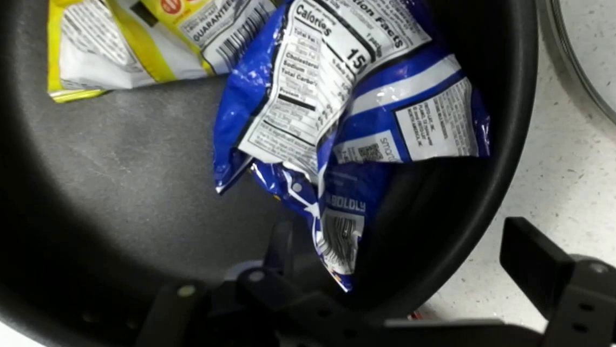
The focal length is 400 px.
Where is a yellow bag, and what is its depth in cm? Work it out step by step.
Location: (151, 49)
Edges: (47, 51), (242, 51)
Span in the image = 242 - 47 = 195 px
Actual span ≈ 8.6 cm
Depth = focal length × actual span / span in the image = 400 × 8.6 / 195 = 17.6 cm
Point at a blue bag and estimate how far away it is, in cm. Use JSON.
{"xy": [320, 92], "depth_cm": 17.3}
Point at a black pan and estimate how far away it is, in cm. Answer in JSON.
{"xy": [136, 162], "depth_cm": 21.8}
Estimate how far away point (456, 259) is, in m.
0.193
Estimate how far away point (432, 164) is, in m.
0.227
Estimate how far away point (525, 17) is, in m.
0.171
